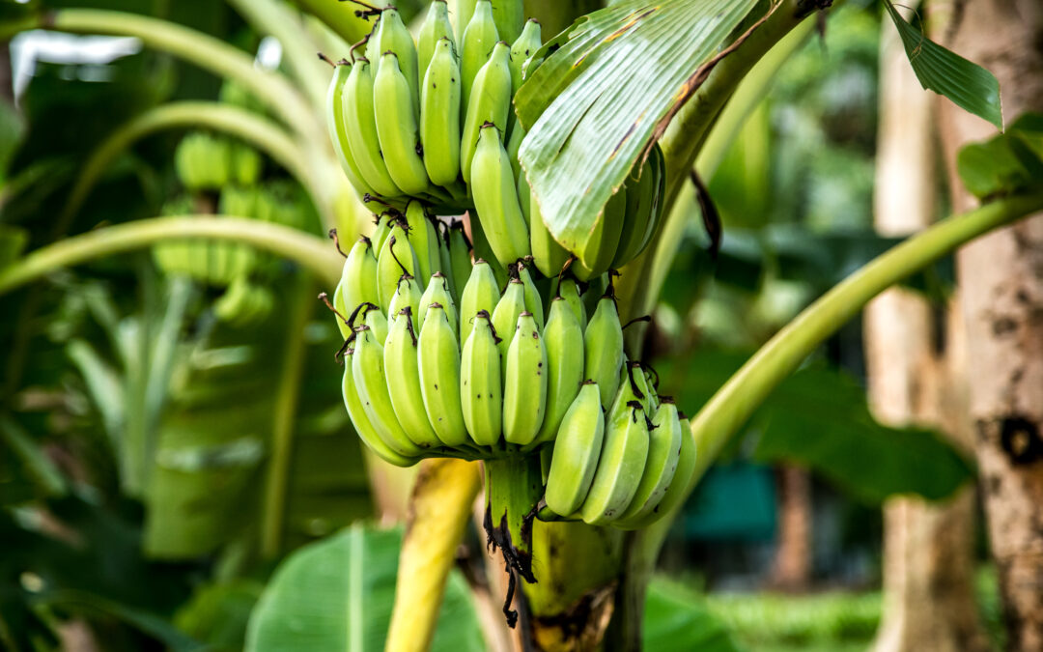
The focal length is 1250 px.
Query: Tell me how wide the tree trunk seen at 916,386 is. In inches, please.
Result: 8.2
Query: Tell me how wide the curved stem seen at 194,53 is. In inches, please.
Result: 1.4
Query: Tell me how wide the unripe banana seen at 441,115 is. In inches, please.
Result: 1.2
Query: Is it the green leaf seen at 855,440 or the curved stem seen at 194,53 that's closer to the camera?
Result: curved stem
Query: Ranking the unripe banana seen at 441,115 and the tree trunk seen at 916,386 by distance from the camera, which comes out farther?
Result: tree trunk
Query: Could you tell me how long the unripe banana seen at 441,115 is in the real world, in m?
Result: 0.151
